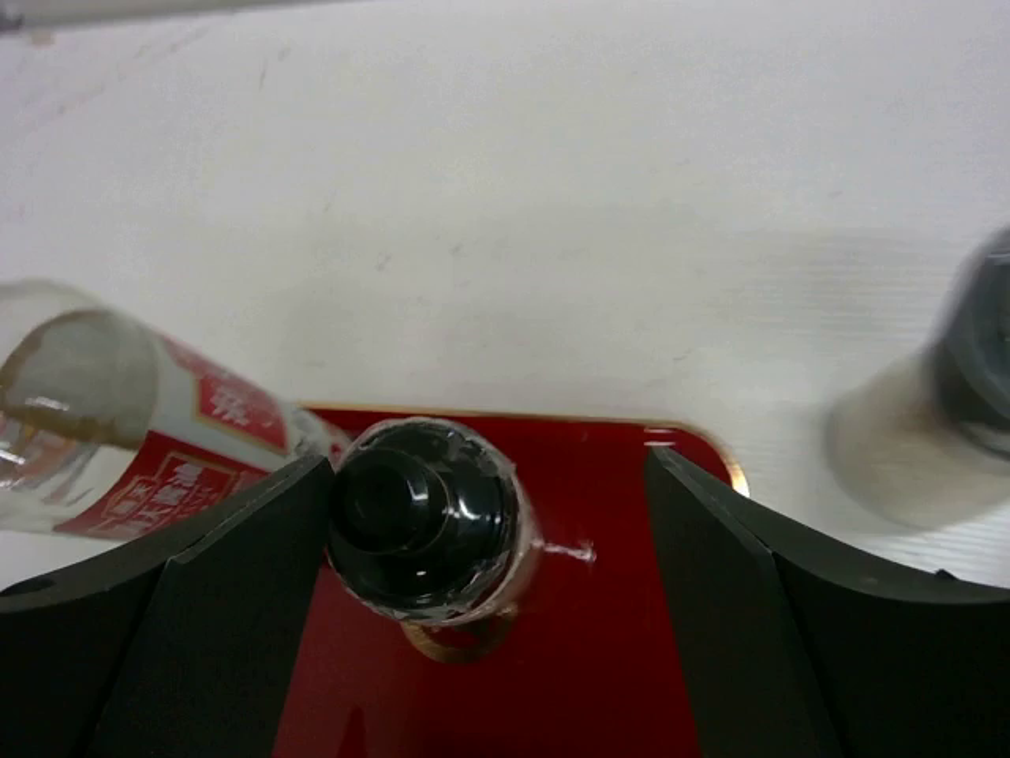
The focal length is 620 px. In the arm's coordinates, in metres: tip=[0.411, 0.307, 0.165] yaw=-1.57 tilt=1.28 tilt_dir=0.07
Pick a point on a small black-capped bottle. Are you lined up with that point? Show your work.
Small black-capped bottle: pixel (433, 529)
Where the gripper would land if it went straight down: (488, 466)
Offset right in the picture ≈ -0.010 m
Offset up in the picture ≈ -0.016 m
Picture right, in the arm's axes = (cos(yaw), sin(yaw)) = (cos(-1.57), sin(-1.57)) = (0.001, -1.000)
Picture up, in the arm's axes = (-sin(yaw), cos(yaw)) = (1.000, 0.001)
Move = offset right × picture right + offset up × picture up = -0.010 × (0.001, -1.000) + (-0.016) × (1.000, 0.001) = (-0.016, 0.010) m
New position = tip + move = (0.411, 0.307) + (-0.016, 0.010) = (0.395, 0.317) m
Length of the move = √((-0.016)² + 0.010²) = 0.019 m
Lined up (within 0.02 m)? 0.019 < 0.02, so yes
